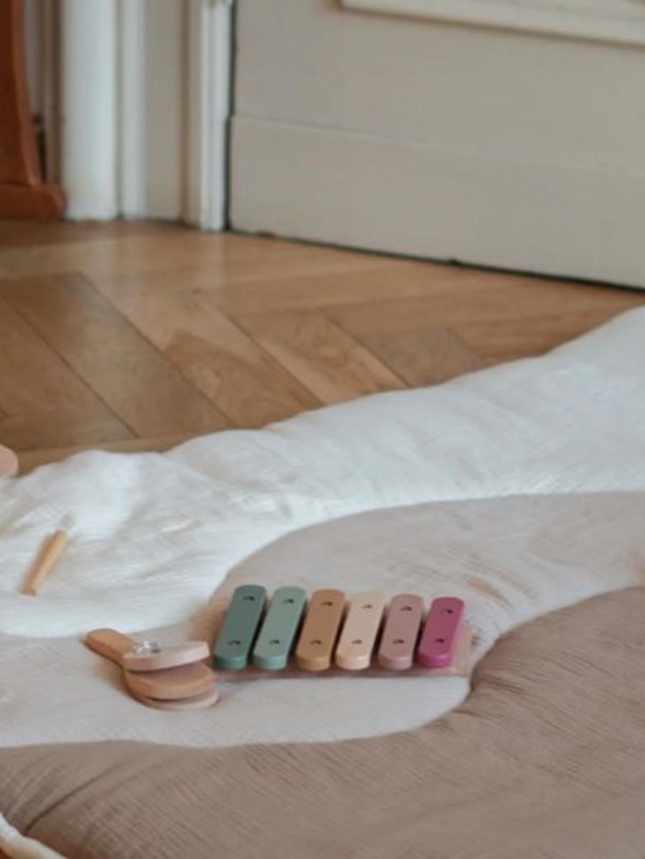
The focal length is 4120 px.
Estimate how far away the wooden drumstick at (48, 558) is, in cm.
344.2
